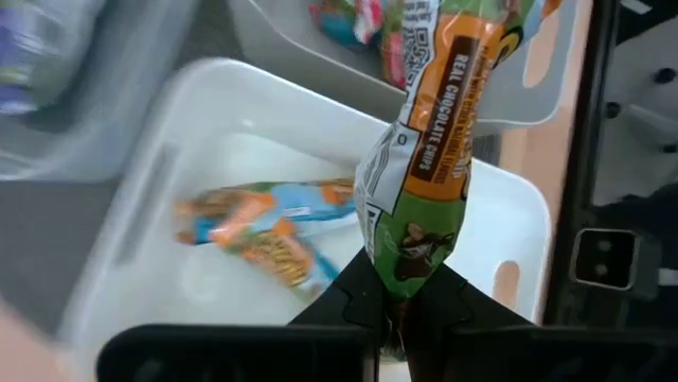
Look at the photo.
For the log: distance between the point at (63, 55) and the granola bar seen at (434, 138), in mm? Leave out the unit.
219
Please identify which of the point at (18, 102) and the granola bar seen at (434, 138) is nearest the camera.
granola bar seen at (434, 138)
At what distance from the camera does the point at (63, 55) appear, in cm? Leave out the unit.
18.6
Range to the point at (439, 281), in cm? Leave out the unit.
7.5
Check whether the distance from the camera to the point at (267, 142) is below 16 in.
Yes
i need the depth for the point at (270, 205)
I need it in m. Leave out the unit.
0.193
